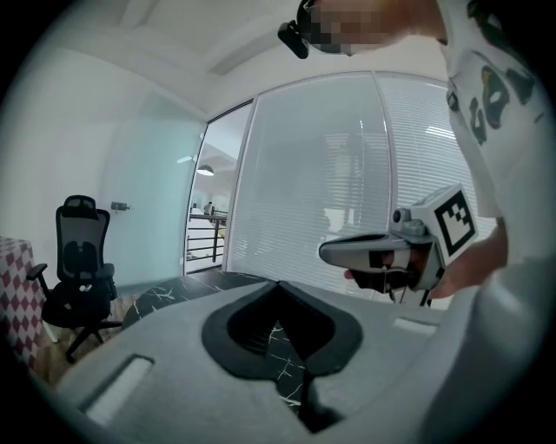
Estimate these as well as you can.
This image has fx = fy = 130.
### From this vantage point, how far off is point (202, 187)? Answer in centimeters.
216 centimeters.

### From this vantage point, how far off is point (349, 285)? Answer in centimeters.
64 centimeters.

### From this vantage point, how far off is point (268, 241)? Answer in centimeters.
91 centimeters.

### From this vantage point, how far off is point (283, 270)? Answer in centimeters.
84 centimeters.

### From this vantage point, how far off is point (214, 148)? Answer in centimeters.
197 centimeters.

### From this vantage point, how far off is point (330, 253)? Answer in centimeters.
15 centimeters.

